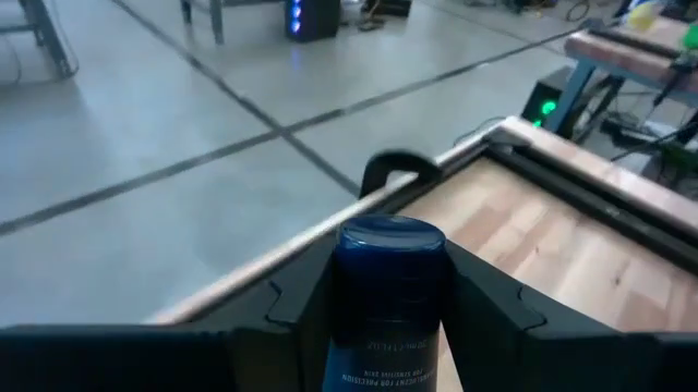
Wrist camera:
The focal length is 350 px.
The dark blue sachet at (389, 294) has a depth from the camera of 3.5 inches.
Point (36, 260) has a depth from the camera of 48.6 inches.
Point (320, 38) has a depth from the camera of 134.0 inches.
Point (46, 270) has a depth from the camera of 47.6 inches.
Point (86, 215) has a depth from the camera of 55.6 inches.
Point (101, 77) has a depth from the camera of 90.4 inches.
